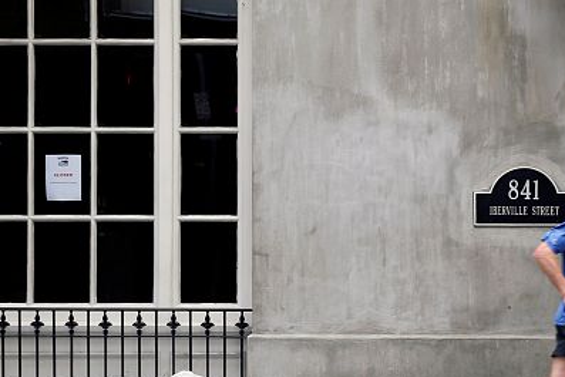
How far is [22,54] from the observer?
9.64 meters

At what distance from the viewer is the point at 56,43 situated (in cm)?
960

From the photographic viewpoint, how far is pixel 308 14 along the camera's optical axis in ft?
30.2

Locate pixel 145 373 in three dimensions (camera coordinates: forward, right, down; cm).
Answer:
(954, -86, 117)

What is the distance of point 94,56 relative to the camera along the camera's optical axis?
31.4ft

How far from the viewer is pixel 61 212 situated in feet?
31.6

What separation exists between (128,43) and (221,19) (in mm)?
609

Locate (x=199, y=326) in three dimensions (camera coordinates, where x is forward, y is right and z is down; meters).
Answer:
(9.54, -0.52, 0.88)

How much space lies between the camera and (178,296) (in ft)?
31.4

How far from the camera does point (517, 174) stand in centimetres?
910

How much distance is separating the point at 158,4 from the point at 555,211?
9.28ft

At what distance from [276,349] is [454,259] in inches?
48.6

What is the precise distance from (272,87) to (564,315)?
96.8 inches

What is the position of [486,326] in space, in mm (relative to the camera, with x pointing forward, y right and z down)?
(9159, 1258, 855)

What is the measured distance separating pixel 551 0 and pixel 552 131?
2.64 feet

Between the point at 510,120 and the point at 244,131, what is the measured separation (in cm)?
170

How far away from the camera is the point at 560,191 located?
29.8 ft

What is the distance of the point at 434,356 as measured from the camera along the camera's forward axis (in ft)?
30.1
